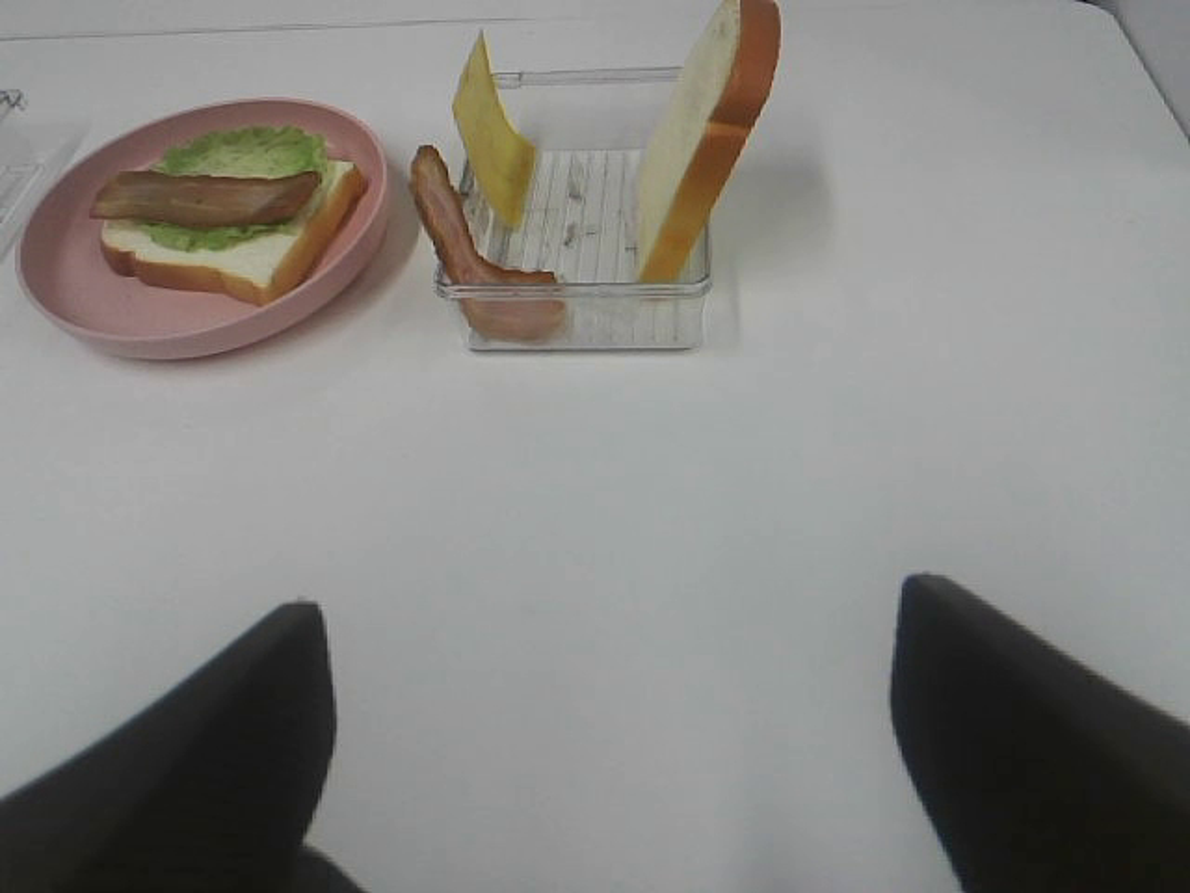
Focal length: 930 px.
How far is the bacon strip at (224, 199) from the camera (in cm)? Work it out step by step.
Actual size: about 12.3 cm
Opposite edges: (95, 199), (307, 199)
Apparent size = 307 - 95 = 212 px
Distance from the camera = focal length * actual size / apparent size = 930 * 12.3 / 212 = 54.0 cm
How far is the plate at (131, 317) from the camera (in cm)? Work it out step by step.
Actual size: about 20.0 cm
Opposite edges: (24, 286), (387, 177)
Apparent size = sqrt((387 - 24)^2 + (286 - 177)^2) = 379 px
Distance from the camera = focal length * actual size / apparent size = 930 * 20.0 / 379 = 49.1 cm
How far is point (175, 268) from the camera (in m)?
0.51
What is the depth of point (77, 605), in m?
0.40
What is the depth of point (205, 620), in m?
0.39
